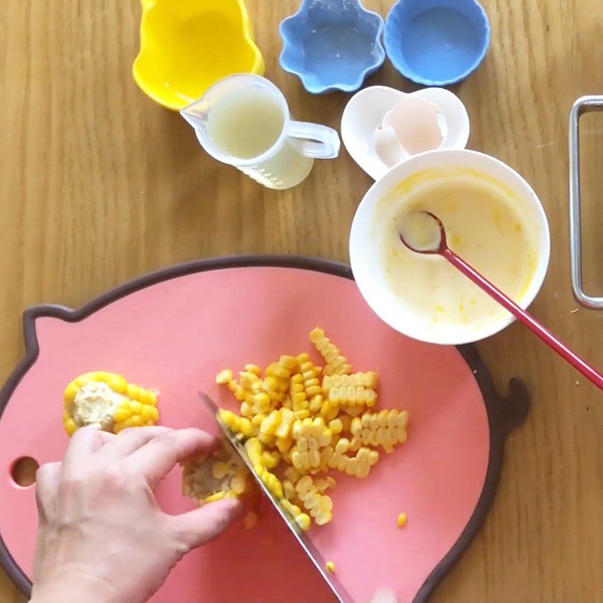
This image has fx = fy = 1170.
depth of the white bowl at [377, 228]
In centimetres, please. around 71.9 cm
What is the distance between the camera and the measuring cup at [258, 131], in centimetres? around 73.6 cm
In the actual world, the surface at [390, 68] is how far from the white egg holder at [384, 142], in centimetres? around 6.0 cm
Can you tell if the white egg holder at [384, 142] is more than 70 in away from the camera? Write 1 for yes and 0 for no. 0
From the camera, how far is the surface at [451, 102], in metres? around 0.734 m
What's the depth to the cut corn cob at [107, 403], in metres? around 0.746 m
